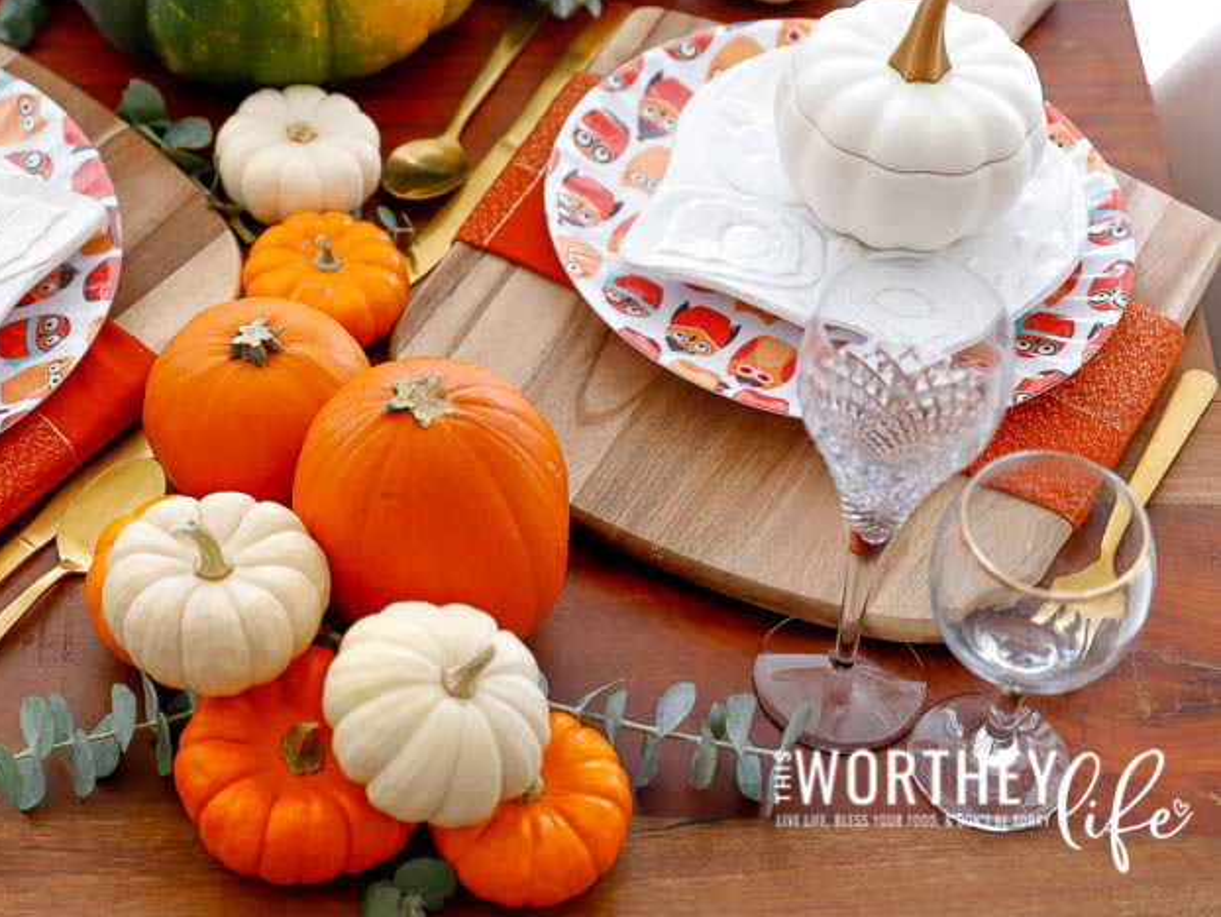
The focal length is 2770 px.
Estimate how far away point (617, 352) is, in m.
1.240
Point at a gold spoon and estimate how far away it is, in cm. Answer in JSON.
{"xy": [69, 554], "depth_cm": 117.1}
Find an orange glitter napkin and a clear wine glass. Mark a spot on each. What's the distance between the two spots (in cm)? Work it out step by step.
Orange glitter napkin: pixel (1027, 427), depth ≈ 120.3 cm
Clear wine glass: pixel (884, 464), depth ≈ 103.0 cm
Offset across the image ≈ 9.7 cm
Depth offset = 120.3 − 103.0 = 17.3 cm
Distance = √(offset across the image² + depth offset²) = √(9.7² + 17.3²) = 19.8 cm
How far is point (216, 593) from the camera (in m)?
1.062
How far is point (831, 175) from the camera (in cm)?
120.6
